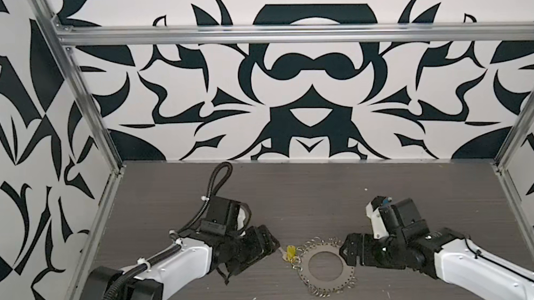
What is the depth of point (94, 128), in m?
1.139
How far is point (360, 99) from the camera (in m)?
1.119
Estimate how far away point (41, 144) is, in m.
0.913
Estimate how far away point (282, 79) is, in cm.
105.7
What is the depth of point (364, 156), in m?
1.267
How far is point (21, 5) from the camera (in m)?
0.863
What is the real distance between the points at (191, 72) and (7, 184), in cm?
48.9
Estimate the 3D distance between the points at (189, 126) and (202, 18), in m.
0.324
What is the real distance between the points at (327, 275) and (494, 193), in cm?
59.2
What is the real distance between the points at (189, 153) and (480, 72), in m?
0.845
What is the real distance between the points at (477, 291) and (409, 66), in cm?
65.4
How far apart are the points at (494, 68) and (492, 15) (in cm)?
14.4
